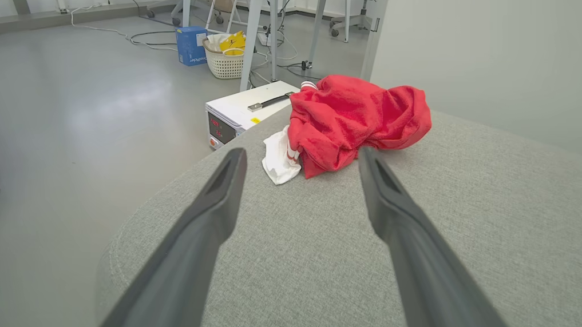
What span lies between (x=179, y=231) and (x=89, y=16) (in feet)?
10.336

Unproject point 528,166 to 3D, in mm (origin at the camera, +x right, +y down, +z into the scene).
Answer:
(302, 5, 348)

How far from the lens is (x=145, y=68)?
1600 millimetres

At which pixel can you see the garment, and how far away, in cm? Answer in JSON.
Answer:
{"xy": [355, 118], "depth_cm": 33.0}

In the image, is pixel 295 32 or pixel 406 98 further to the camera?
pixel 295 32

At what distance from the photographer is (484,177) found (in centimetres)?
32.5

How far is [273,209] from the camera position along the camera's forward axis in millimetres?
286

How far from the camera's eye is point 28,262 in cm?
63.6

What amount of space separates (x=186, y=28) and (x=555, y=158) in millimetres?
1711

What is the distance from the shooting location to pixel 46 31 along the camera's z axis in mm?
2238

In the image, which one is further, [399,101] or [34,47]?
[34,47]

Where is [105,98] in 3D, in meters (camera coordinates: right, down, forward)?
(-0.882, -0.307, 1.281)

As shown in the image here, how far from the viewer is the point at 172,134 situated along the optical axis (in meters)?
1.071

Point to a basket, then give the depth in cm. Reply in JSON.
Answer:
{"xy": [226, 59], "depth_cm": 140.4}

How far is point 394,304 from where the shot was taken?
221 mm

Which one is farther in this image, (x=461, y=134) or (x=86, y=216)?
(x=86, y=216)

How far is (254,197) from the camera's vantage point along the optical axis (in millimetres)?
299

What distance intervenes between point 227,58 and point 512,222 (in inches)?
54.70

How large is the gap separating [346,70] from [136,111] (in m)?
1.202
